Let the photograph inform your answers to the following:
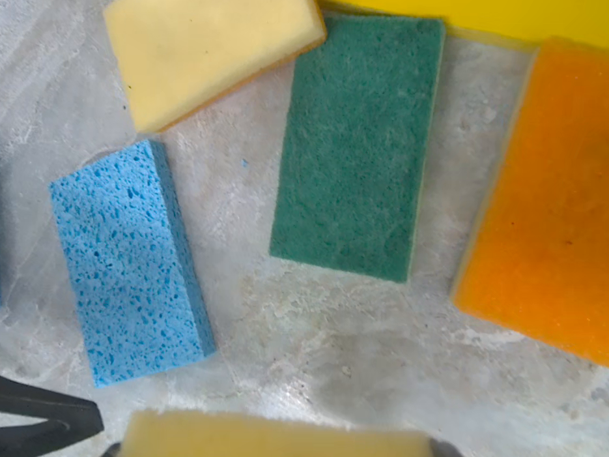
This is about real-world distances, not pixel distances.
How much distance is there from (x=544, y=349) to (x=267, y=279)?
13.9 cm

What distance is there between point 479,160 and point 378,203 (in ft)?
0.18

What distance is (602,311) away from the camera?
0.621 ft

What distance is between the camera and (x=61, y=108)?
27.4cm

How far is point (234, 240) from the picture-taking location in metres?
0.25

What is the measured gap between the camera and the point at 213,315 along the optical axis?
9.93 inches

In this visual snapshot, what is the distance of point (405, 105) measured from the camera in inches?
8.12

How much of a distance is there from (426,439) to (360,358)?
5.58 inches

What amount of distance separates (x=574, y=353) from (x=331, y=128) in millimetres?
141

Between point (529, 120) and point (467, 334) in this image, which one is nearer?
point (529, 120)

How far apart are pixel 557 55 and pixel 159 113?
0.19 metres

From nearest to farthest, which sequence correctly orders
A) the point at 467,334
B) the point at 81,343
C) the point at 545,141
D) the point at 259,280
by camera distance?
the point at 545,141
the point at 467,334
the point at 259,280
the point at 81,343

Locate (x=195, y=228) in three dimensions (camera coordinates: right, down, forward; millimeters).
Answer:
(-65, 0, 254)

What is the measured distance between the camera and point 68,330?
0.28m

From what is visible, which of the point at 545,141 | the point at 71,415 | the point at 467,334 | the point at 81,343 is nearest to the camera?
the point at 71,415

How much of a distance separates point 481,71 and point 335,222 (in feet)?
0.33

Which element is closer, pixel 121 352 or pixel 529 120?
pixel 529 120

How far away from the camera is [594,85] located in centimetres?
18.9

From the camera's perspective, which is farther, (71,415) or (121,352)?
(121,352)

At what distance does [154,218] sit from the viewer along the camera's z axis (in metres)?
0.24

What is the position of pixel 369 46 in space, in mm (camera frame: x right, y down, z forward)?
(30, -82, 210)

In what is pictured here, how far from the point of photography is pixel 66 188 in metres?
0.26

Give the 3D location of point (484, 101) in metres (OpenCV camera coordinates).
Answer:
(0.087, -0.058, 0.217)
